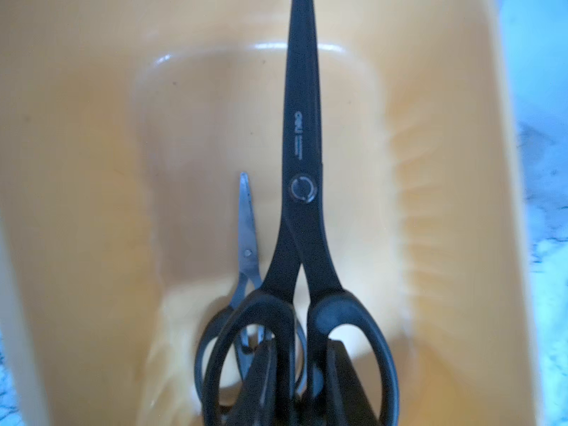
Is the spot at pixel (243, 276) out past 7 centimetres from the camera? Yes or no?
Yes.
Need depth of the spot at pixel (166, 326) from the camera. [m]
Approximately 0.131 metres.
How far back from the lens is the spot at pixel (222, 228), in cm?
Approximately 13.7 centimetres.
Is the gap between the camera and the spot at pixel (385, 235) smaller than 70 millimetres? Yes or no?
No.
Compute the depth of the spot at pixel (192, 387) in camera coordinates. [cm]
Approximately 13.4 centimetres.
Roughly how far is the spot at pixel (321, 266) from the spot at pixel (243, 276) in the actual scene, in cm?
Approximately 7.2 centimetres.
